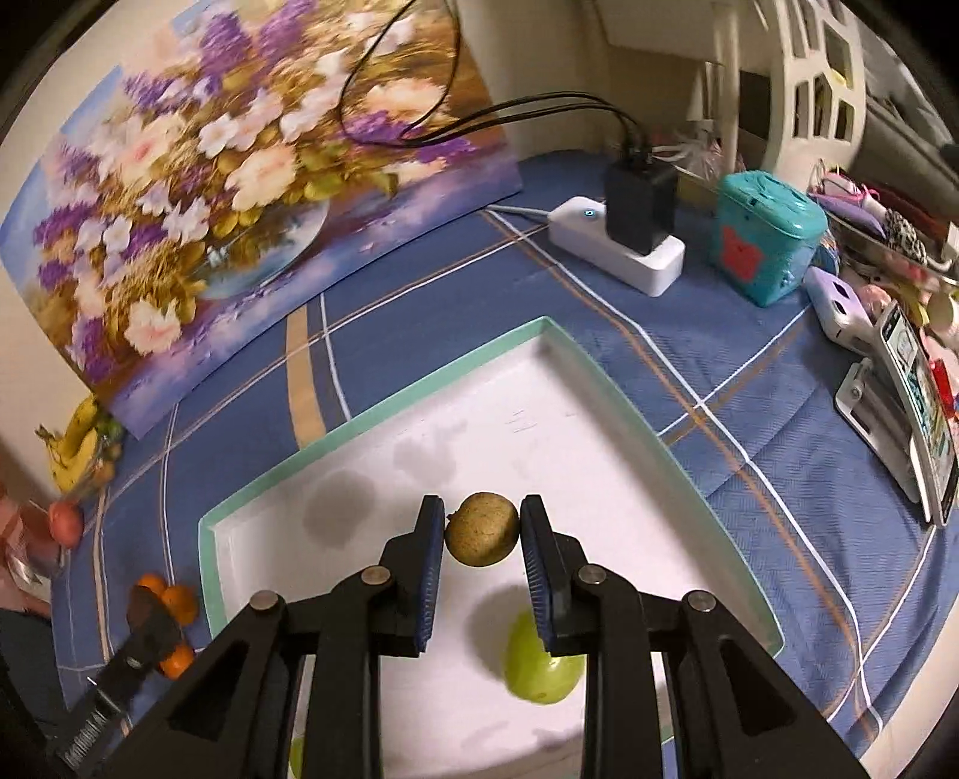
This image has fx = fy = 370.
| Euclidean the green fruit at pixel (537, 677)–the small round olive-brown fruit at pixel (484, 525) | 3 inches |
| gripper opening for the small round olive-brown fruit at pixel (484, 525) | 1 inch |
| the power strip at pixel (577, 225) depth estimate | 11 inches |
